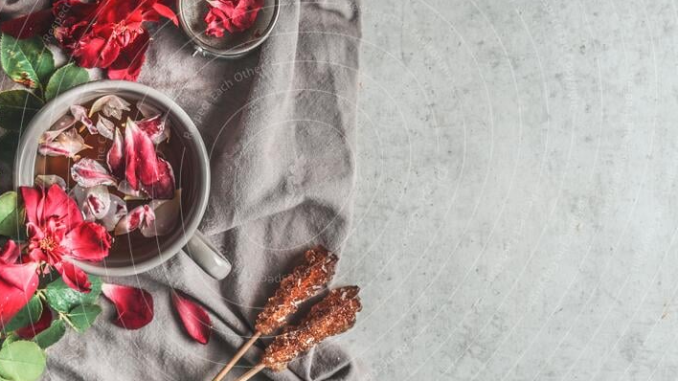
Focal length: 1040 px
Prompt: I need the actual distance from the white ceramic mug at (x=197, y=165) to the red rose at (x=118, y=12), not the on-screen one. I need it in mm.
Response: 89

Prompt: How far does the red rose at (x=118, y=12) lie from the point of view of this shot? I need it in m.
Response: 0.532

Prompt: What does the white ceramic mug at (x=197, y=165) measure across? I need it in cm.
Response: 9.2

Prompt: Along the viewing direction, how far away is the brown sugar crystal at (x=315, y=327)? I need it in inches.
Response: 21.5

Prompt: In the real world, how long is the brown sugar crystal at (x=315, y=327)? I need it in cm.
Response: 6.2

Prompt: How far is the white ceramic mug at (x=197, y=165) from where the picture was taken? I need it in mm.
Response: 528

